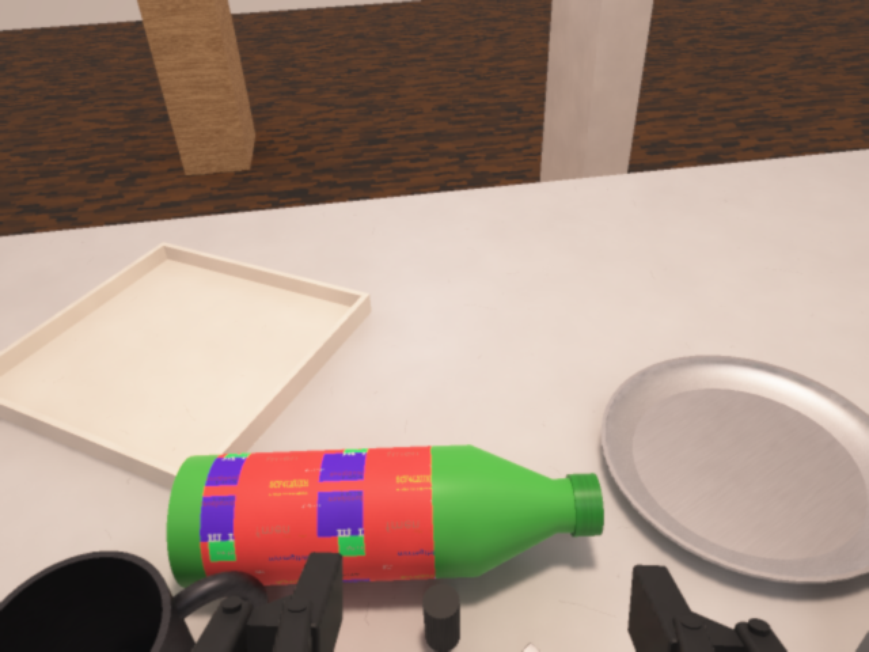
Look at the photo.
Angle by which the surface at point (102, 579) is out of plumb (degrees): 0
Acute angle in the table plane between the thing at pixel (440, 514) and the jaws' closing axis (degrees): 4
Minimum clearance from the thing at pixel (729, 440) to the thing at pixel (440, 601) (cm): 10.8
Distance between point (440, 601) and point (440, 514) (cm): 3.7
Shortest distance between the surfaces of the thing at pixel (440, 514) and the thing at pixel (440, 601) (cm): 0.7
